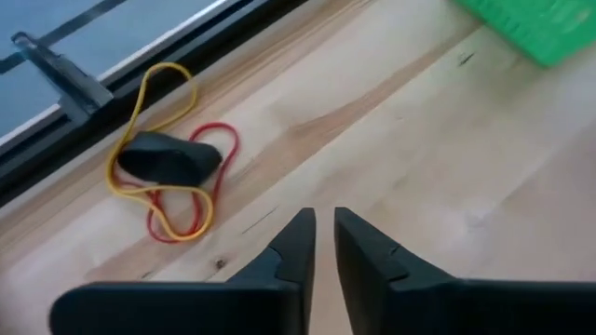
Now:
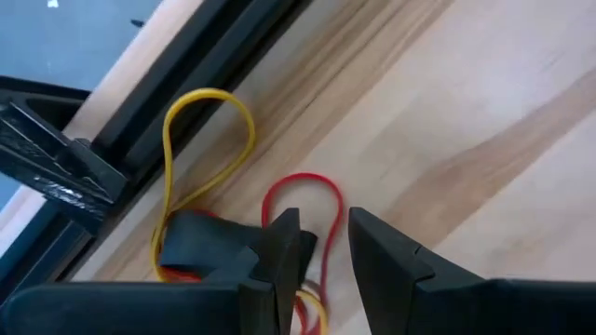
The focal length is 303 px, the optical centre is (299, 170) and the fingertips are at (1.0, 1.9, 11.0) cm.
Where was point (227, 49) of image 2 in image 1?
[191, 48]
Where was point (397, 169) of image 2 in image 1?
[272, 127]
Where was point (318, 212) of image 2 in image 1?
[223, 145]
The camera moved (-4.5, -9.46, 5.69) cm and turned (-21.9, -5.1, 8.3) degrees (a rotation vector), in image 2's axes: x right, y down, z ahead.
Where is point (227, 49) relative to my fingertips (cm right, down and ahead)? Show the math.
Match in image 1: (191, 48)
Lens distortion: small
With the camera's turn undone = (191, 48) rotated by (21.9, 5.1, -8.3) degrees = (167, -90)
Shift in y = -90 - 49 = -139 px
Pixels from centre = -90 - 170 = -260 px
Depth = (focal length * move down - pixels from centre * move ahead) / shift = (303 * (-9.46) - (-260) * 5.69) / (-139) = (-2866.38 - (-1479.4)) / (-139) = -1386.98 / (-139) = 10.0 cm
Right of the camera = (x - centre x) * depth / focal length = (227 - 299) * 10.0 / 303 = -2.4 cm
Down from the camera = (y - centre y) * depth / focal length = (49 - 170) * 10.0 / 303 = -4.0 cm
Offset = (right, down, depth) - fingertips = (-2.4, -4.0, 10.0) - (1.0, 1.9, 11.0) = (-3.4, -5.9, -1.0) cm
Between the fingers? no
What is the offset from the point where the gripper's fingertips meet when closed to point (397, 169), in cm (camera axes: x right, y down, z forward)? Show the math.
Match in image 1: (272, 127)
Lens distortion: small
With the camera's turn undone = (272, 127) rotated by (21.9, 5.1, -8.3) degrees = (281, -1)
Shift in y = -1 - 169 = -170 px
Pixels from centre = -1 - 170 = -171 px
Depth = (focal length * move down - pixels from centre * move ahead) / shift = (303 * (-9.46) - (-171) * 5.69) / (-170) = (-2866.38 - (-972.99)) / (-170) = -1893.39 / (-170) = 11.1 cm
Right of the camera = (x - centre x) * depth / focal length = (397 - 299) * 11.1 / 303 = 3.6 cm
Down from the camera = (y - centre y) * depth / focal length = (169 - 170) * 11.1 / 303 = 0.0 cm
Offset = (right, down, depth) - fingertips = (3.6, 0.0, 11.1) - (1.0, 1.9, 11.0) = (2.6, -1.9, 0.1) cm
Between the fingers? maybe
